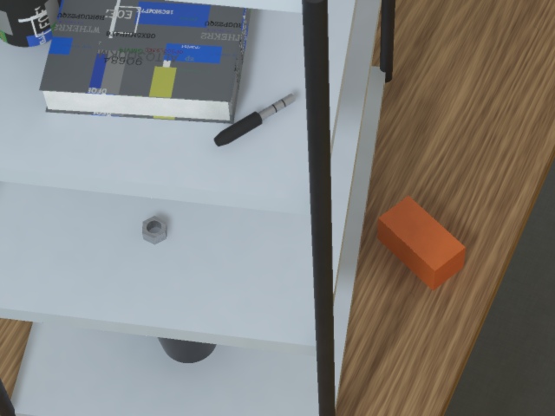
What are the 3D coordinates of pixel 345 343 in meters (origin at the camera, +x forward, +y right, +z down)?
(1.359, 0.065, 0.129)

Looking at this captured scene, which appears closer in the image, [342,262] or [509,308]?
[342,262]

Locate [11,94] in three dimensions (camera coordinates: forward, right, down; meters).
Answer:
(1.006, -0.188, -0.080)

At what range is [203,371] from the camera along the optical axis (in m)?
1.339

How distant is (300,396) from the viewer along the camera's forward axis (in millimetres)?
1321

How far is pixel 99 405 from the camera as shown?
4.345 feet

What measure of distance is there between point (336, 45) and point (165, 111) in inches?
5.27

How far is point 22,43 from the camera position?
3.347 ft

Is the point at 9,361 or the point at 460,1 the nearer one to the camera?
the point at 9,361

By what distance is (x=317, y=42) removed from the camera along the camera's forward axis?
0.798m

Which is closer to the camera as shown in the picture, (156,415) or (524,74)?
(156,415)

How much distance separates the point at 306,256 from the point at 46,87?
0.946ft

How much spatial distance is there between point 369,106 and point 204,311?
1.440 feet

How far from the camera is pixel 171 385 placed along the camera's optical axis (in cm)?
133.3

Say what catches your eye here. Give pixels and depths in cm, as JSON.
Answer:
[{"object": "nut", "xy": [153, 224], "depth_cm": 118.1}, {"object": "block", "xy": [421, 243], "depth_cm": 138.2}]

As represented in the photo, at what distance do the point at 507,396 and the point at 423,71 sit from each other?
0.844 m

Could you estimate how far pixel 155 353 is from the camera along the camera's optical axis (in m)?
1.352

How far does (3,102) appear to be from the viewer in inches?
39.48
